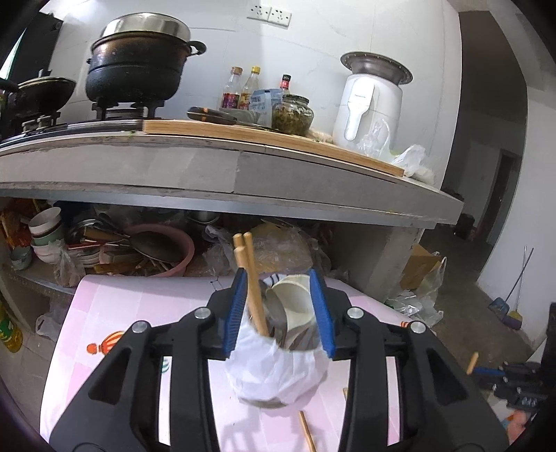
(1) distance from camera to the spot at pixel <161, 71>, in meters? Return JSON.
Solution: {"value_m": 0.331}
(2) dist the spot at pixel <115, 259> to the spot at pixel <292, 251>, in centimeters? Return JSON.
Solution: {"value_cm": 45.6}
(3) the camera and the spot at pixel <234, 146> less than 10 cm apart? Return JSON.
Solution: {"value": false}
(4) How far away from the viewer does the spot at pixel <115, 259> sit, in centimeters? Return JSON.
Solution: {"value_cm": 41.3}
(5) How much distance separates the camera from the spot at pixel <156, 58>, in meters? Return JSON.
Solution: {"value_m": 0.301}
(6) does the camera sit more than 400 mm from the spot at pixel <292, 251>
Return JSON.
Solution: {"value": true}
